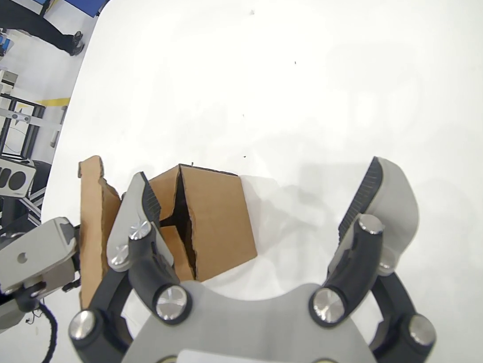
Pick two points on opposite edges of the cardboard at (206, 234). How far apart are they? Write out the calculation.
True size ≈ 7.9 cm
Opposite edges: (192, 166), (216, 275)
Apparent size = √((216 - 192)² + (275 - 166)²) = 112 px
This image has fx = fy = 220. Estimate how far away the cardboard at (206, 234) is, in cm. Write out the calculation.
Distance from the camera = focal length · true size / apparent size = 220 · 7.9 / 112 = 15.5 cm
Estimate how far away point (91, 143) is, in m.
0.403
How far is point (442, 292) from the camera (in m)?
0.130
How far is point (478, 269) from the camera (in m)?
0.124
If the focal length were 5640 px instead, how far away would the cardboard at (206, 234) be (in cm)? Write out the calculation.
Distance from the camera = focal length · true size / apparent size = 5640 · 7.9 / 112 = 397.8 cm
